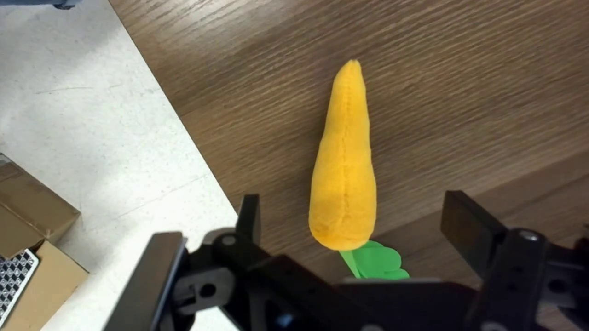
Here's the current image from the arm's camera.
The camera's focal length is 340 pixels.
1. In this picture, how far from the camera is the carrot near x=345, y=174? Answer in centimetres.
18.2 centimetres
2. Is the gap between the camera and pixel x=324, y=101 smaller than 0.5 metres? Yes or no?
Yes
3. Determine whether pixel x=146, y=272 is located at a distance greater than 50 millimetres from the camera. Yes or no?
Yes
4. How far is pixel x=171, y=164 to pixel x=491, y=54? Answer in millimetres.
901 millimetres
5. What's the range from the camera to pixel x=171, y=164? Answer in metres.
0.968 metres
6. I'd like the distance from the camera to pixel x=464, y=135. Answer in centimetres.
22.0 centimetres
